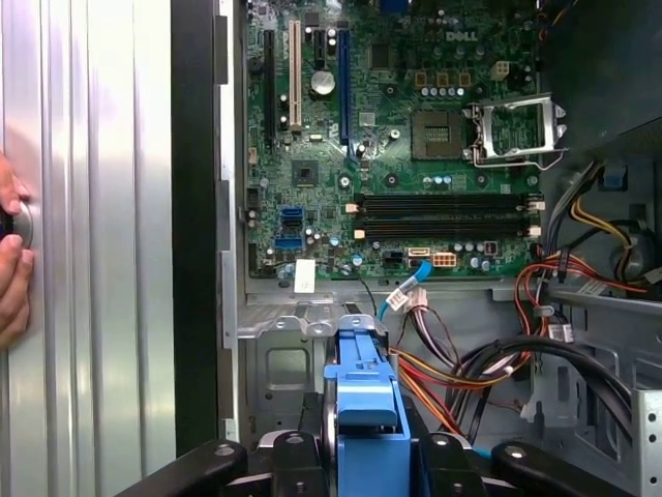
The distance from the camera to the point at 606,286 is 30.9 cm.
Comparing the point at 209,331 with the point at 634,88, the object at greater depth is the point at 634,88.
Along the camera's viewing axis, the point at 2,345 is 33.6 cm out.
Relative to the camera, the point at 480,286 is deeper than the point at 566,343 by 7.9 cm.
